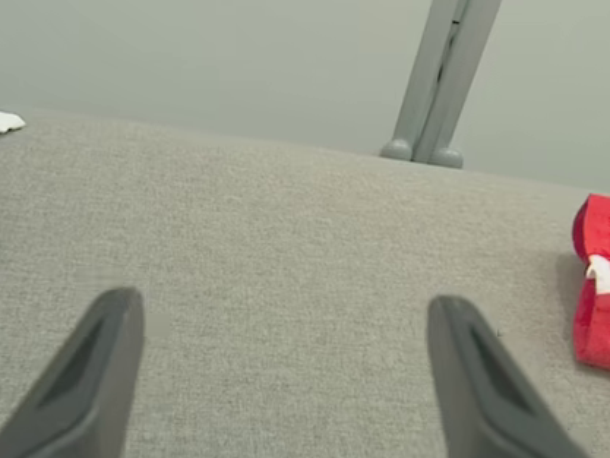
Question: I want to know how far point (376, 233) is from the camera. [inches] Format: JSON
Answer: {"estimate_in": 15.9}

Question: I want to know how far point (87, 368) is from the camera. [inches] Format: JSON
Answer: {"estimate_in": 3.3}

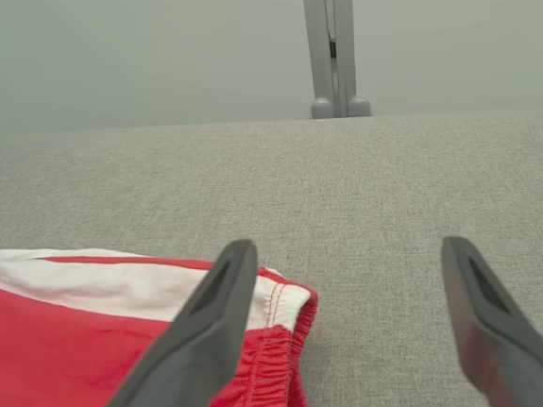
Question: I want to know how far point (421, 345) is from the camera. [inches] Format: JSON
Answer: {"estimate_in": 9.5}

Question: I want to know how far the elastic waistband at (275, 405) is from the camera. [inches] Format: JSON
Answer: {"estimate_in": 7.3}

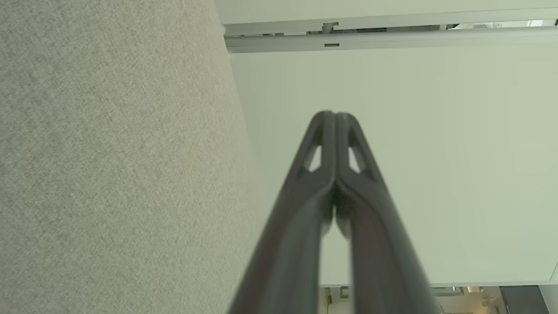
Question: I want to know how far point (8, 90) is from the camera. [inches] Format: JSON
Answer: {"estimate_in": 7.1}

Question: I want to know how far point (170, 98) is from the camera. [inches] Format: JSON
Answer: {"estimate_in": 12.5}

